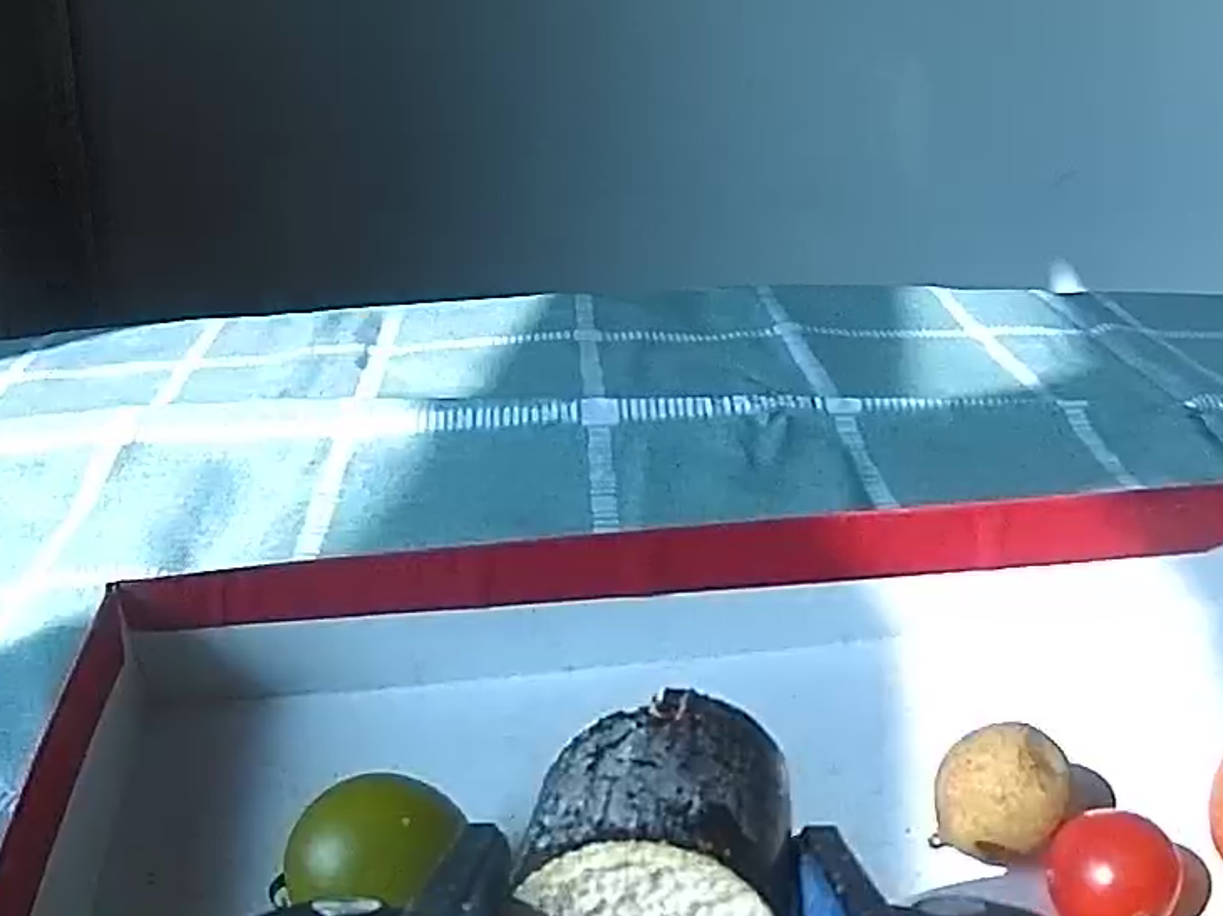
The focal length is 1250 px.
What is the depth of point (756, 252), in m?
1.11
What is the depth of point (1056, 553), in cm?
32.0
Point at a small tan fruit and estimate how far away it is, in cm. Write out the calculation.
Location: (1002, 796)
Endpoints: (1003, 722), (1003, 863)
Size in the image = 863 - 722 = 141 px
Real size ~ 2.8 cm
Distance = focal length * real size / size in the image = 1250 * 2.8 / 141 = 24.8 cm
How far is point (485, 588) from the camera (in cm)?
29.7
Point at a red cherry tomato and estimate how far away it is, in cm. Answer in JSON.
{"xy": [1111, 873], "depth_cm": 21.6}
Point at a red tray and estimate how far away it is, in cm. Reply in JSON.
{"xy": [608, 560], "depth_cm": 30.1}
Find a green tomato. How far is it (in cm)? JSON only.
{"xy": [367, 836], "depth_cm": 20.7}
